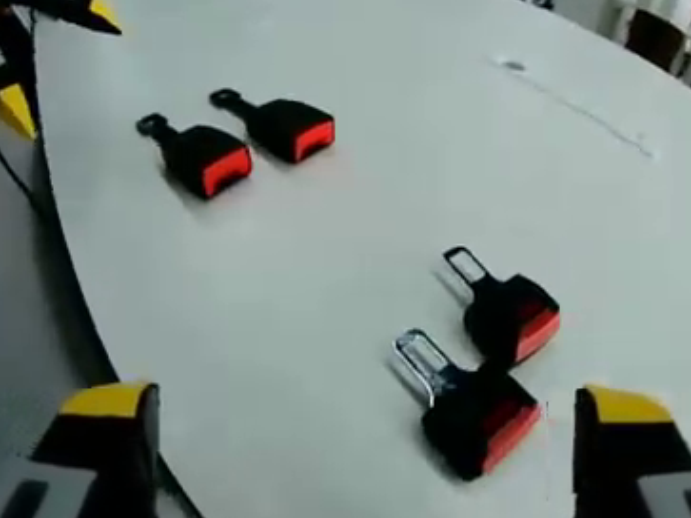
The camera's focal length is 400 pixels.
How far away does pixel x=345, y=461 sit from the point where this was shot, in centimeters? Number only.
18.4
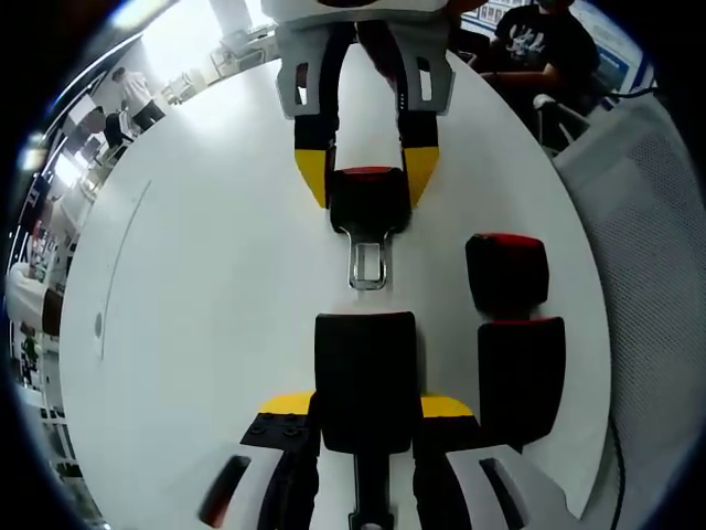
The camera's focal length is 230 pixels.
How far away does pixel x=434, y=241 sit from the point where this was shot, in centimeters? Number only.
15.7
